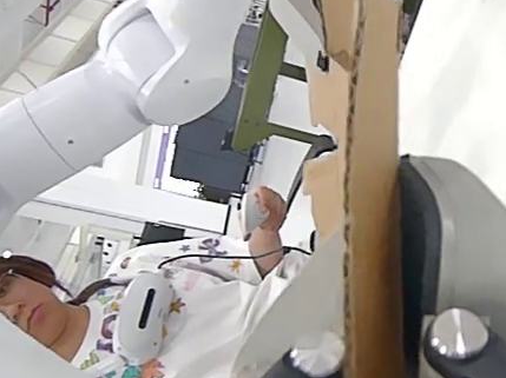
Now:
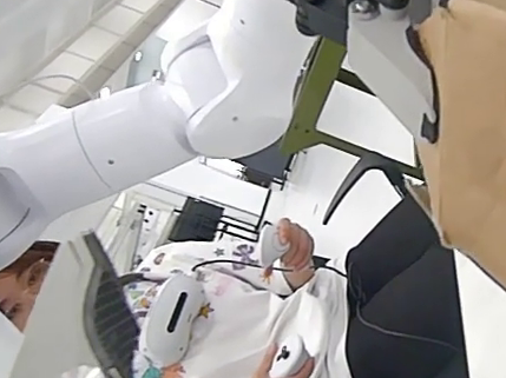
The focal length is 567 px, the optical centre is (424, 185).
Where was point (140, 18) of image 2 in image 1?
[74, 46]
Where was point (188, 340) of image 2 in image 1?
[162, 336]
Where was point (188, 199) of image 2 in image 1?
[146, 225]
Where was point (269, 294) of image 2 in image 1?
[239, 283]
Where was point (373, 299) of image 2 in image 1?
hidden
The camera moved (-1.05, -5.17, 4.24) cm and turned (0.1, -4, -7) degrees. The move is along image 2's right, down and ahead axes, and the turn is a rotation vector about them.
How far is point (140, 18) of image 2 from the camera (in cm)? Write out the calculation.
Same point in image 1: (74, 46)
Lens distortion: too large to triangulate
Depth ~ 599.5 cm
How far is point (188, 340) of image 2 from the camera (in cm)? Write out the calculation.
Same point in image 1: (162, 336)
Lens distortion: too large to triangulate
Depth ~ 95.3 cm
